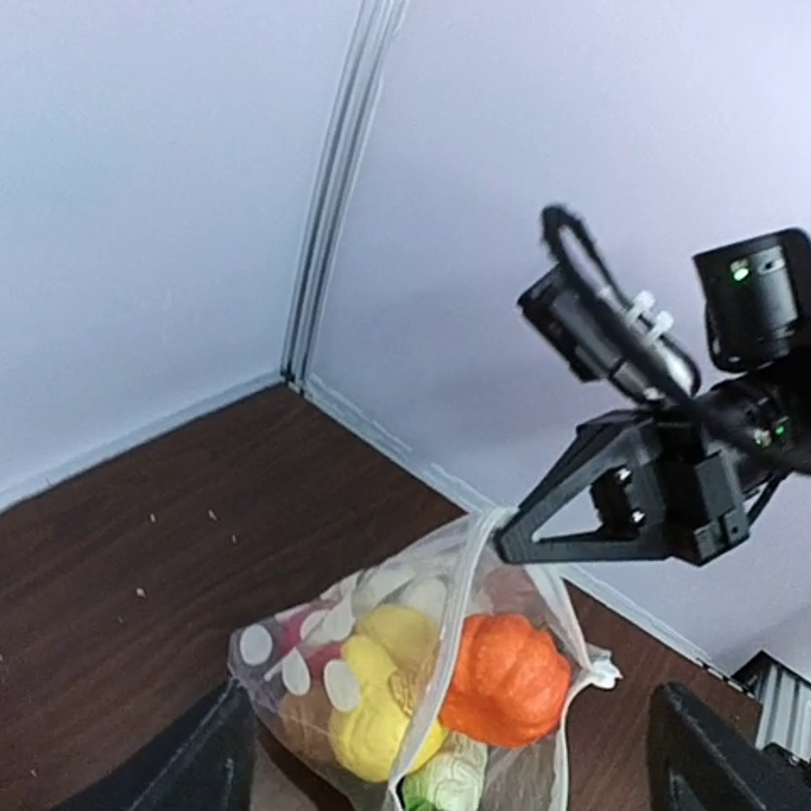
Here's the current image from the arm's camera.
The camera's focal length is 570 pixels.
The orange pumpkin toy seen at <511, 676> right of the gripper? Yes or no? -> Yes
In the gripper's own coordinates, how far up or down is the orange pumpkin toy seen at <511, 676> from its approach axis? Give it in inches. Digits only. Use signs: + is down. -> 5.5
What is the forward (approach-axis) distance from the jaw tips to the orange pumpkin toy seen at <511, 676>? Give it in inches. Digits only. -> 5.0
